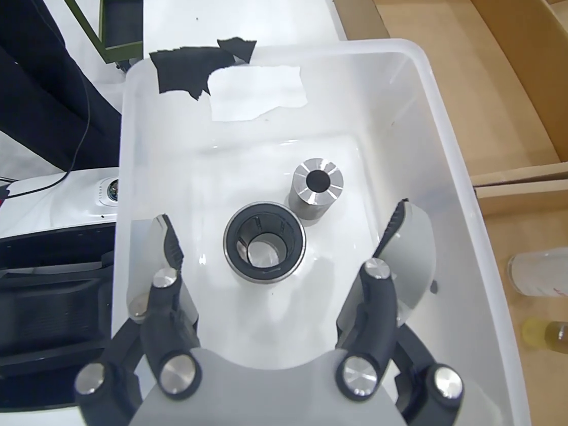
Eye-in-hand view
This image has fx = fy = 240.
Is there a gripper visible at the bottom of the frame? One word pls Yes
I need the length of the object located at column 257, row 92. around 7.1 cm
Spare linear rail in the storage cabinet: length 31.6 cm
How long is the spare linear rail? The spare linear rail is 31.6 cm long.
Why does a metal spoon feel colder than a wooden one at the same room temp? Metal conducts heat away from your hand faster than wood does.
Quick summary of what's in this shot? A gripper is held over a white plastic bin containing a slotted silver metal cylinder and a dark-lined metal ring, with cardboard boxes off to the right.
